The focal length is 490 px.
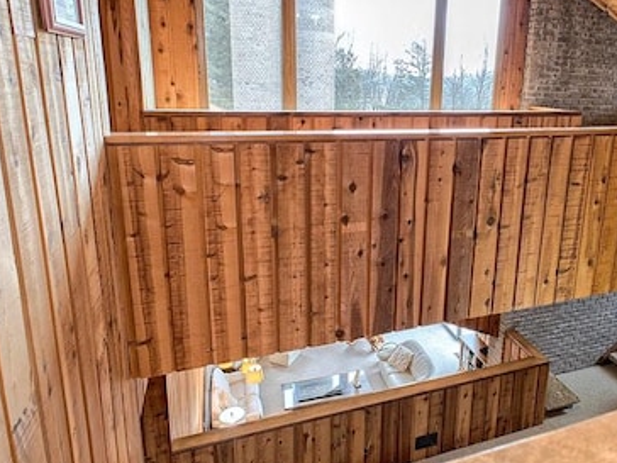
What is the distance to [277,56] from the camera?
469 centimetres

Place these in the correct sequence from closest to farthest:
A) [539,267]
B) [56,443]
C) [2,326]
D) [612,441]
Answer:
[612,441] → [2,326] → [56,443] → [539,267]

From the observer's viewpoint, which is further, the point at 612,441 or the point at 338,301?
the point at 338,301

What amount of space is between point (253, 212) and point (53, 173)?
3.14ft

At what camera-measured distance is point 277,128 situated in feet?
12.4

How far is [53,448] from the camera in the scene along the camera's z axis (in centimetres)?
144

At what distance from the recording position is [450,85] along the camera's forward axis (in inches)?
201

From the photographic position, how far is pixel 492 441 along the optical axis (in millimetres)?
4482

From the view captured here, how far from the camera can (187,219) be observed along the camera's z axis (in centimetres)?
230

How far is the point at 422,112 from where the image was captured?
403 centimetres

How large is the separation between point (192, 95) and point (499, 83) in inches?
130

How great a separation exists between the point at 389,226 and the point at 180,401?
2.62m

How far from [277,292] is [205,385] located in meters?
3.33

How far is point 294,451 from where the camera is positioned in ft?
13.3

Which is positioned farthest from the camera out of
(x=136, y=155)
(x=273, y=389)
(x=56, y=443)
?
(x=273, y=389)

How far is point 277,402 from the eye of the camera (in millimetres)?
6076

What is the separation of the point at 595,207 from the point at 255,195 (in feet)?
6.47

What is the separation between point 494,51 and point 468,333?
3.47 meters

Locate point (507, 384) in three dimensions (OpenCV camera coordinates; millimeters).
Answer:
(1849, 1412, 4369)

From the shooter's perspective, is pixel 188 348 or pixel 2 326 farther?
pixel 188 348

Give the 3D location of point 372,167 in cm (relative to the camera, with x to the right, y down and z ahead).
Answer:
(32, -32, 233)

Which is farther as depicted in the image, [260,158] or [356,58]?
[356,58]

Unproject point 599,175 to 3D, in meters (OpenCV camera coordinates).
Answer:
(1.70, -0.32, 2.58)
